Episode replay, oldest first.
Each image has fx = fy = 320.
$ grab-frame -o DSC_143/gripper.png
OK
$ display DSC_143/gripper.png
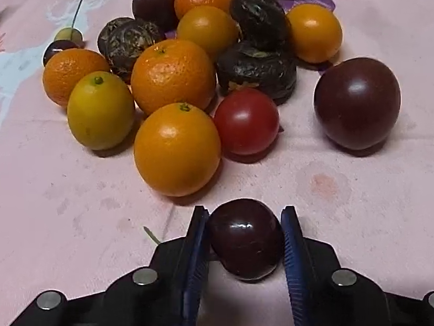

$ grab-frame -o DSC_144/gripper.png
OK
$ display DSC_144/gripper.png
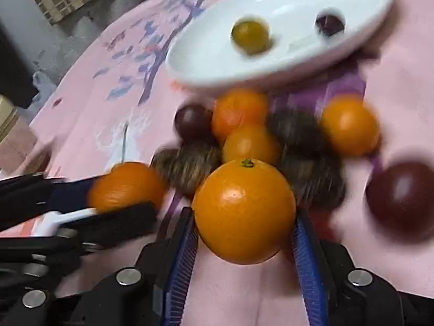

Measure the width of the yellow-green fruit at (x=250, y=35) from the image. 1.5 inches
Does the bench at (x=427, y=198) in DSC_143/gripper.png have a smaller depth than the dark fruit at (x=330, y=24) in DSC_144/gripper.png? Yes
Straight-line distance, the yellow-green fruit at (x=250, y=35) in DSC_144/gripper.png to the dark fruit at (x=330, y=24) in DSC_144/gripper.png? 3.1 inches
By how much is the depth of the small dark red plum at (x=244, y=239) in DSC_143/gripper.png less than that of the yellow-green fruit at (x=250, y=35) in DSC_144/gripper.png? 7.7 inches
